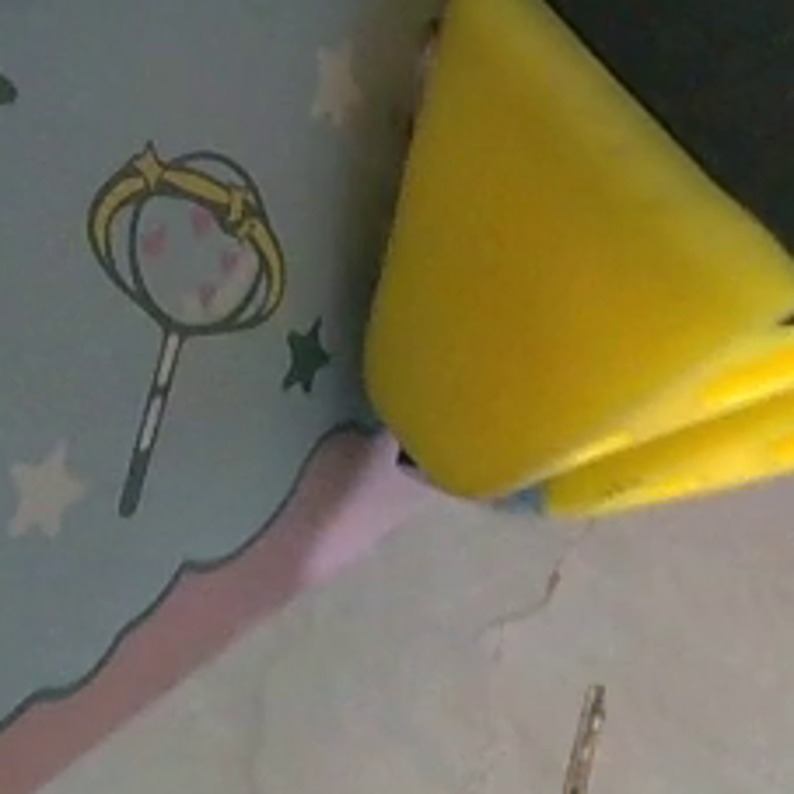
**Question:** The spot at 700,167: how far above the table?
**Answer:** approximately 4.8in

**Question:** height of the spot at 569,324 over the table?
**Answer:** approximately 4.2in

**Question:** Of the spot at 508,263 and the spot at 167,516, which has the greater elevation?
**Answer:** the spot at 508,263

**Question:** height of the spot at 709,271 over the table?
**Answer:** approximately 4.7in

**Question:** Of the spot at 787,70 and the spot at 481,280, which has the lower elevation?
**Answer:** the spot at 481,280

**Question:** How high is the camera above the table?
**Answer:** approximately 6.3in

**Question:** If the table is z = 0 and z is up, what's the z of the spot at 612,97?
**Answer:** approximately 4.7in

